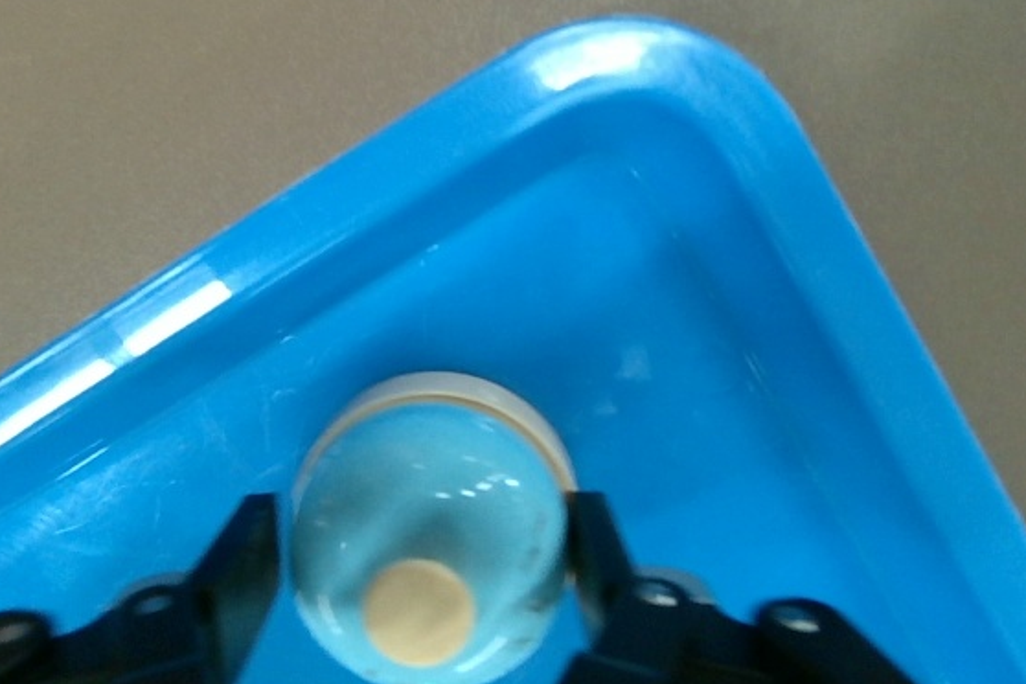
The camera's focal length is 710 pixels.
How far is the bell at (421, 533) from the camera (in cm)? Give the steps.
Physical size ≈ 5.3 cm
Opposite edges: (292, 525), (565, 542)
Size in pixels = √((565 - 292)² + (542 - 525)²) = 274 px
Distance = focal length · physical size / size in pixels = 710 · 5.3 / 274 = 13.7 cm
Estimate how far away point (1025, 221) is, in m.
0.16
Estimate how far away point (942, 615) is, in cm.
15.5
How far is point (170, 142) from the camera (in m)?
0.17
